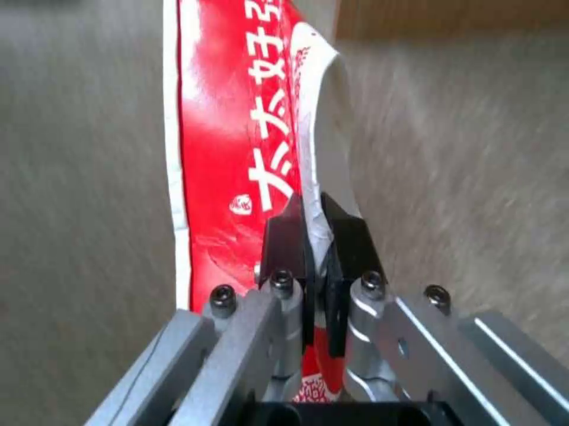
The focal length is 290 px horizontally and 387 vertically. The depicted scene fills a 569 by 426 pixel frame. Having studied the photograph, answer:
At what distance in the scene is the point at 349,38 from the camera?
331 mm
